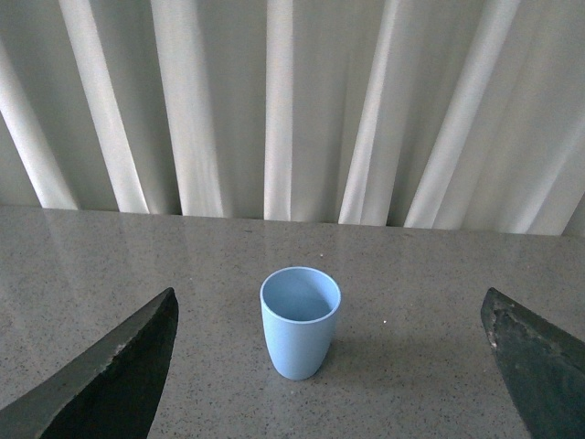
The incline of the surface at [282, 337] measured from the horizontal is 83 deg.
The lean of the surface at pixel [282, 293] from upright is 8 deg.
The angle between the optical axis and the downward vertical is 59 deg.
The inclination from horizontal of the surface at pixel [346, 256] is 0 deg.
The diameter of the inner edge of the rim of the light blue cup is 7.5 cm.
